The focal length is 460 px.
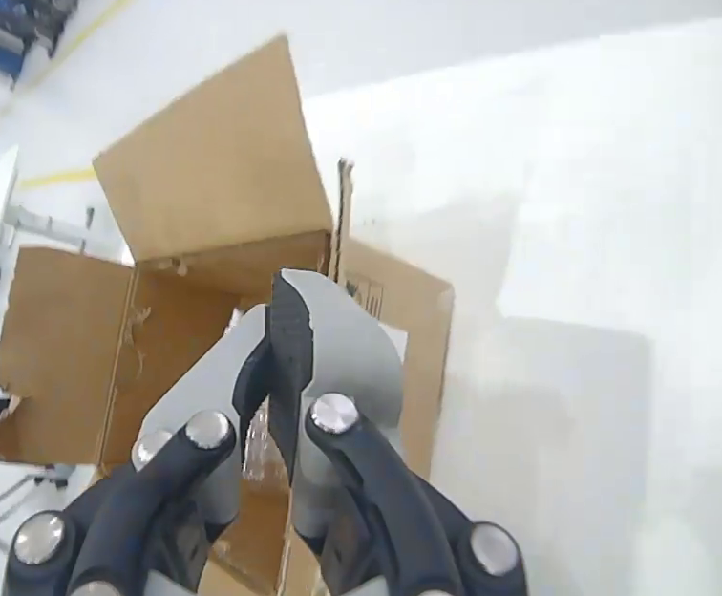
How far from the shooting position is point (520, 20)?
1158 mm

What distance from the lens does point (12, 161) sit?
1762mm

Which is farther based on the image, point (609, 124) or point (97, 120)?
point (97, 120)

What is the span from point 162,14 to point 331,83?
182.2cm

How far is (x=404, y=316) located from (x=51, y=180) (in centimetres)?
413.0

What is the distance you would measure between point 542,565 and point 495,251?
236mm

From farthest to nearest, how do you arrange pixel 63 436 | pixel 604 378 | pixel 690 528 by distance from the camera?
pixel 63 436 > pixel 604 378 > pixel 690 528

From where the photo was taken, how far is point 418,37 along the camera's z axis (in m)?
1.344

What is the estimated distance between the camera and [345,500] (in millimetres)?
81

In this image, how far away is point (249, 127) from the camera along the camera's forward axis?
0.967 feet

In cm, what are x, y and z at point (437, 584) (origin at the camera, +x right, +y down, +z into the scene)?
(1.0, 3.9, 6.3)

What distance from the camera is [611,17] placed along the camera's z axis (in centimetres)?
102.9

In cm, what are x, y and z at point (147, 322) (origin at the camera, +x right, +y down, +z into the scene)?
(-24.6, 2.9, 49.4)

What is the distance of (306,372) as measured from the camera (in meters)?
0.097

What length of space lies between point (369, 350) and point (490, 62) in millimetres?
421

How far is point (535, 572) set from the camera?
0.332m

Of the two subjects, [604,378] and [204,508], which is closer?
[204,508]

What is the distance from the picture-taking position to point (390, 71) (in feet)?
4.516

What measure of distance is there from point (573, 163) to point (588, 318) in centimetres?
12.0

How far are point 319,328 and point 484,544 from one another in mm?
51

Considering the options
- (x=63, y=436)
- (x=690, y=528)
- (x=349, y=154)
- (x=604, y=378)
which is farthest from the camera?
(x=349, y=154)

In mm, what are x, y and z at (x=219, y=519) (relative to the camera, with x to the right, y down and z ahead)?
(-28, 44, 85)

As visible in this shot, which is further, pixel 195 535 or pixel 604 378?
pixel 604 378
